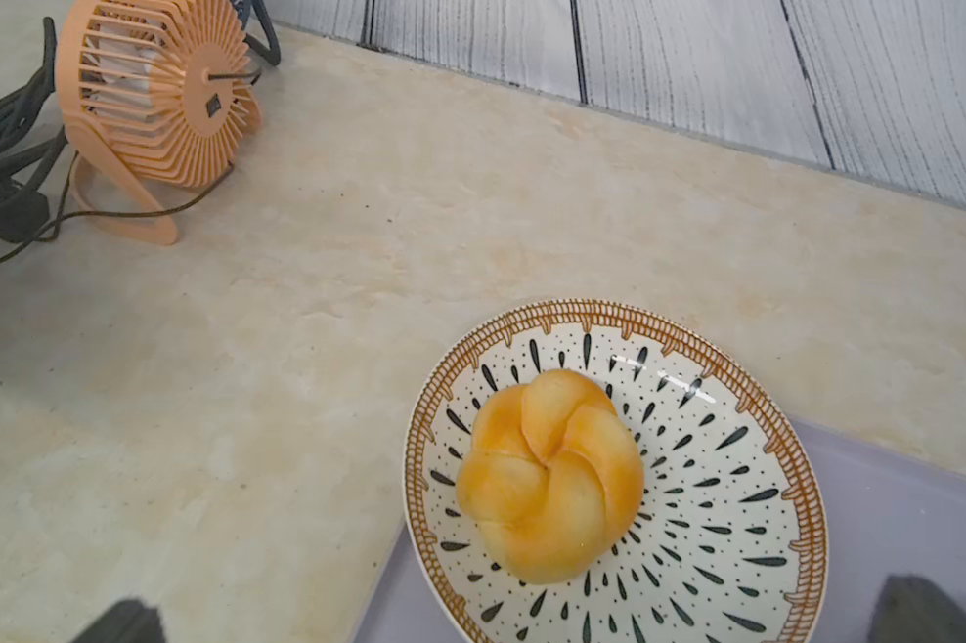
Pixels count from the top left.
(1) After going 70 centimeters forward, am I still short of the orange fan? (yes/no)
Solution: no
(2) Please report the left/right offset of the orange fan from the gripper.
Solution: left by 20.3 centimeters
